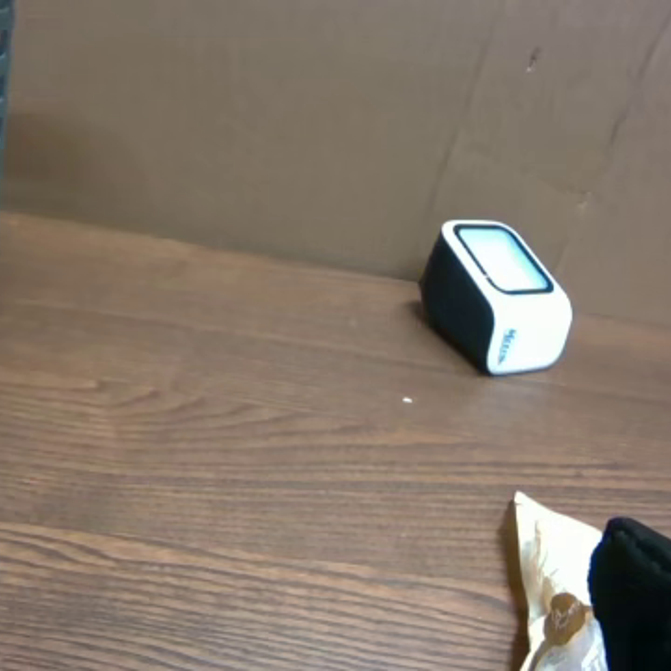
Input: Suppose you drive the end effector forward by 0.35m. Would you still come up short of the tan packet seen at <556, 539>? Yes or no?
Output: no
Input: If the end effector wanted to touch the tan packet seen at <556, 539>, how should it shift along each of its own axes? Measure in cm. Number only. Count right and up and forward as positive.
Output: [14.3, -15.0, 15.5]
